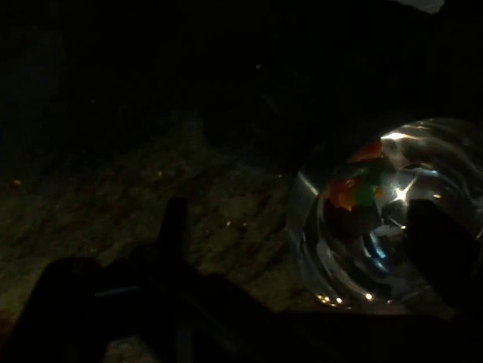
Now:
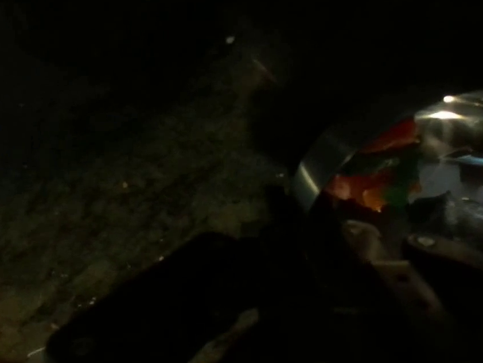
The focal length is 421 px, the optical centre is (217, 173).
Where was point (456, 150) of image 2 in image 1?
[411, 163]
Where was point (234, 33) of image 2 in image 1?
[261, 62]
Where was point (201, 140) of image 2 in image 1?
[224, 142]
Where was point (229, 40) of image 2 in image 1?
[257, 66]
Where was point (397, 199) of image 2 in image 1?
[365, 200]
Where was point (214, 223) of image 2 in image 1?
[222, 212]
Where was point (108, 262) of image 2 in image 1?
[131, 240]
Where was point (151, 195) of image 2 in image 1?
[177, 184]
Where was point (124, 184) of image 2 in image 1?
[159, 172]
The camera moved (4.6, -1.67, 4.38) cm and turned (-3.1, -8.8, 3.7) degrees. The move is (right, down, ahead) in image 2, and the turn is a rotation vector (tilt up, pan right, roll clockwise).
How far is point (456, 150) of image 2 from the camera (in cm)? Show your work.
Match in image 1: (411, 163)
Lens distortion: small
Corrected for the turn = (411, 163) rotated by (3.1, 8.8, -3.7) degrees = (495, 122)
Parallax in x = 495 - 456 = 39 px
Pixels from centre = 495 - 217 = 278 px
Depth = (focal length * move right - pixels from centre * move ahead) / parallax = (421 * 4.6 - 278 * 4.38) / 39 = (1936.6 - 1217.64) / 39 = 718.96 / 39 = 18.4 cm
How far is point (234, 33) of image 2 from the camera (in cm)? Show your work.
Match in image 1: (261, 62)
Lens distortion: small
Corrected for the turn = (261, 62) rotated by (3.1, 8.8, -3.7) degrees = (321, 29)
Parallax in x = 321 - 234 = 87 px
Pixels from centre = 321 - 217 = 104 px
Depth = (focal length * move right - pixels from centre * move ahead) / parallax = (421 * 4.6 - 104 * 4.38) / 87 = (1936.6 - 455.52) / 87 = 1481.08 / 87 = 17.0 cm
